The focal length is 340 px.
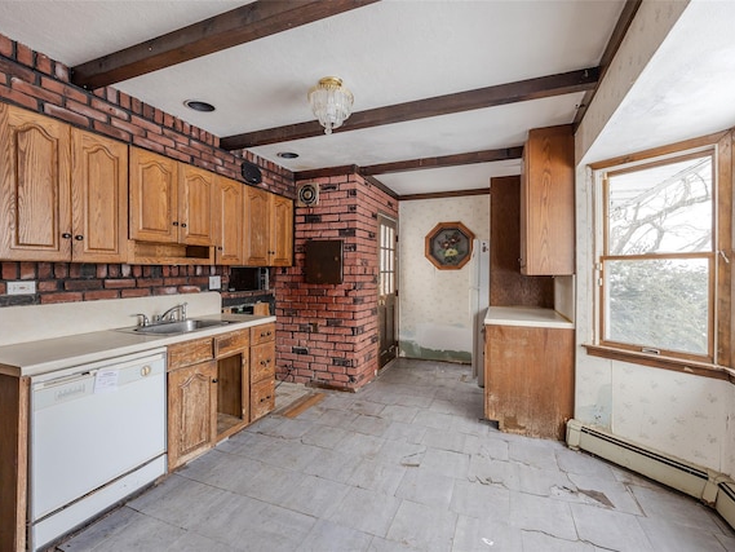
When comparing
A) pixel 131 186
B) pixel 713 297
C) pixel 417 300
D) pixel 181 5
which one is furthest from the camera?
pixel 417 300

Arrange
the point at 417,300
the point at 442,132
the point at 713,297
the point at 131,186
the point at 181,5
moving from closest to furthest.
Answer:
the point at 181,5 → the point at 713,297 → the point at 131,186 → the point at 442,132 → the point at 417,300

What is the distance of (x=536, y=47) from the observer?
1696 millimetres

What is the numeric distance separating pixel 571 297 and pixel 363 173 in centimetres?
233

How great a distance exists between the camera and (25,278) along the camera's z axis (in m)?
1.94

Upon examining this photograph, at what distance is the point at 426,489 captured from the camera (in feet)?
6.61

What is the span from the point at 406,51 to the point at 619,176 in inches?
67.9

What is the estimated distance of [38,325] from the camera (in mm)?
1972

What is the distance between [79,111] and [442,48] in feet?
6.78

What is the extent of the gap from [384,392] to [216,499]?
1.96 meters

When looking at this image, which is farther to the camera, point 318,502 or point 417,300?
point 417,300

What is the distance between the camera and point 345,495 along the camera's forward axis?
1957mm

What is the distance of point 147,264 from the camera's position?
8.08 ft

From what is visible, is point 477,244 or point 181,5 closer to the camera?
point 181,5

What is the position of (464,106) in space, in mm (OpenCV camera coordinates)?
(608, -1058, 2136)

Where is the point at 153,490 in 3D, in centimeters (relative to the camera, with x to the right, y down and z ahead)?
(-124, 125, 202)

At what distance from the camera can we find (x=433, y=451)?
2432 millimetres

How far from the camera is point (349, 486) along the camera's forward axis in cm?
204

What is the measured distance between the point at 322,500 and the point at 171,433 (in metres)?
1.01

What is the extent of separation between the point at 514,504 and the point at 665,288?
1.58 meters

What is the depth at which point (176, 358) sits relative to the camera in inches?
84.4

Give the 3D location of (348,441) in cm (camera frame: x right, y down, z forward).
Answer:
(-14, 124, 257)

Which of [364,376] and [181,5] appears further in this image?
[364,376]
